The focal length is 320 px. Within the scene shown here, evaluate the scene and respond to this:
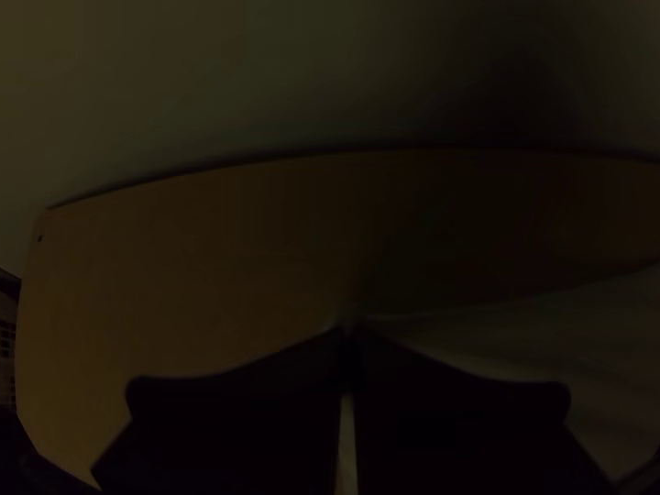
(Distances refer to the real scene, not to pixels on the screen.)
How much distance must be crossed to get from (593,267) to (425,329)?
0.363ft

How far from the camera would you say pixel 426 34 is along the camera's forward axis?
0.132 metres

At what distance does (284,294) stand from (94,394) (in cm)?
14.3

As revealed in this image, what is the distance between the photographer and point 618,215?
0.140 m

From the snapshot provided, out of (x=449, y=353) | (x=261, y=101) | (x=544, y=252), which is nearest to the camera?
(x=449, y=353)

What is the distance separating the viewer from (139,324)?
153 millimetres

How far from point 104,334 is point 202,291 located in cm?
7.8

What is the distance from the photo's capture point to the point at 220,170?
0.182 meters

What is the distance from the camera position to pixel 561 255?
138 mm

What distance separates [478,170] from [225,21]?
0.158 meters

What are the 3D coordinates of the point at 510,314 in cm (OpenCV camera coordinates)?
(7.8, 2.9, 12.0)

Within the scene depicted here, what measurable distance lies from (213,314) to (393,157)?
0.128 metres

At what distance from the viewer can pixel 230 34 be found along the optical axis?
5.05 inches

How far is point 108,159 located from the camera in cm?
19.4

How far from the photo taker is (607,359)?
103mm

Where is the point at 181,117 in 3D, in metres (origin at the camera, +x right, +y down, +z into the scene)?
(-0.095, -0.082, 0.174)

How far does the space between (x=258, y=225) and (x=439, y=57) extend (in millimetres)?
136

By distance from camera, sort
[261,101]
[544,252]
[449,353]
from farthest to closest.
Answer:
[261,101] → [544,252] → [449,353]

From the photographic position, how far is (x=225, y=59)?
142 mm

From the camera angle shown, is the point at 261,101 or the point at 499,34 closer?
the point at 499,34

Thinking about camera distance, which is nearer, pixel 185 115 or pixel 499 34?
pixel 499 34

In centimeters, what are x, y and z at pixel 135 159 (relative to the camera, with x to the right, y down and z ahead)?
(-14.6, -6.6, 19.8)
